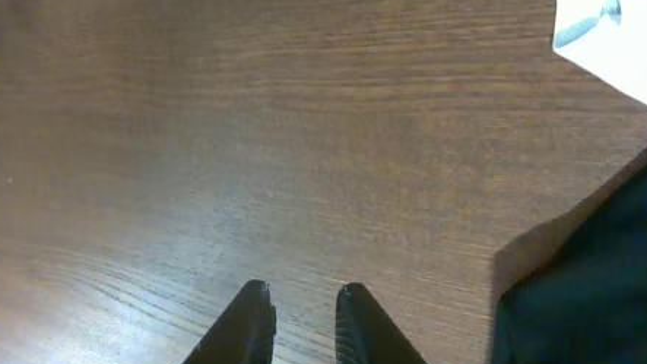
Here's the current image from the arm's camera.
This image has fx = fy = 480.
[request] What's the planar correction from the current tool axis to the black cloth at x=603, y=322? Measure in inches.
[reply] right by 4.8in, then down by 3.1in
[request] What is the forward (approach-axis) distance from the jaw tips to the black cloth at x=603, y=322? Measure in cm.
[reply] around 7.2cm
